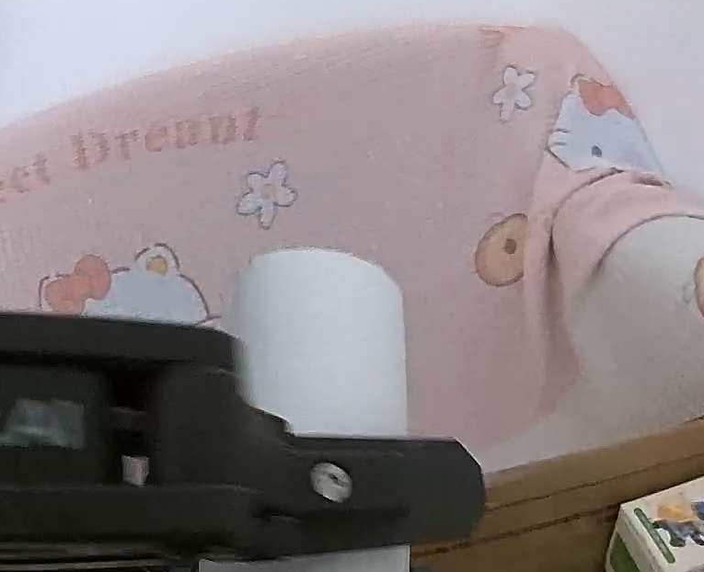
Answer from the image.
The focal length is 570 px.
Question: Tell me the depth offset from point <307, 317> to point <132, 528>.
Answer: -54 mm

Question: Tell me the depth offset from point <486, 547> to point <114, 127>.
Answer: 260 mm

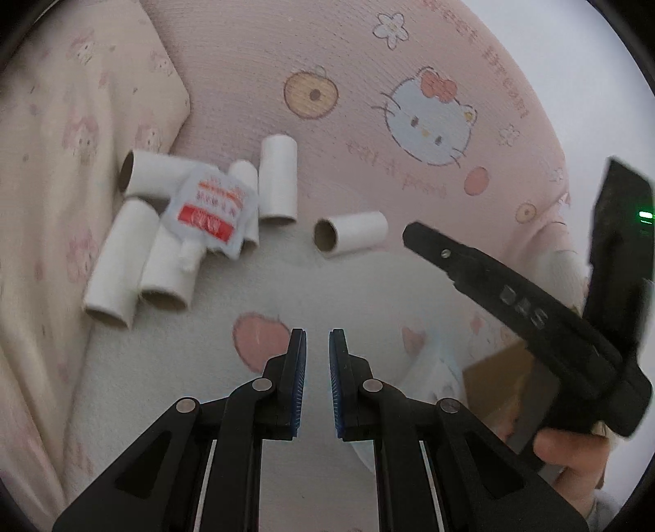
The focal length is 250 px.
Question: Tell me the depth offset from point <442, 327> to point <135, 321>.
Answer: -187 mm

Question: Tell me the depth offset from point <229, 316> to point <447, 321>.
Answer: 150 mm

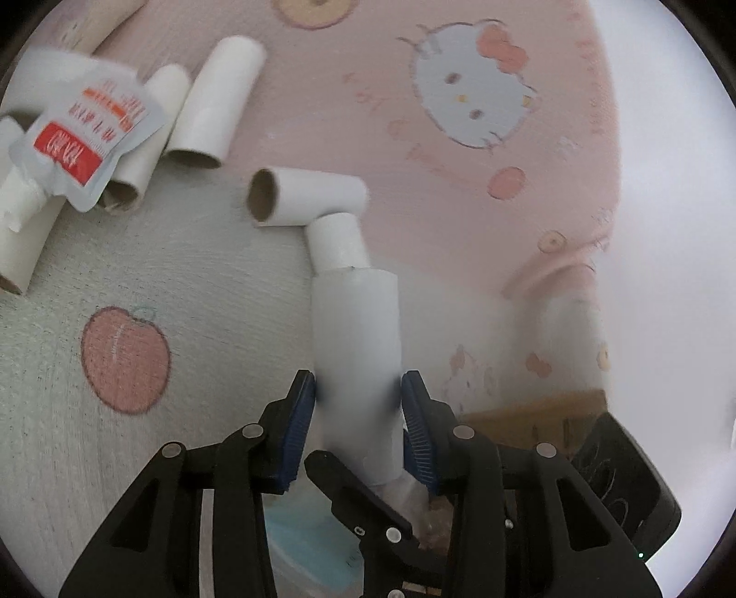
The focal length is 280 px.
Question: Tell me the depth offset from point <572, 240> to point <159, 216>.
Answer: -331 mm

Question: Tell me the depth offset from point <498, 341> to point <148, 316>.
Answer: -384 mm

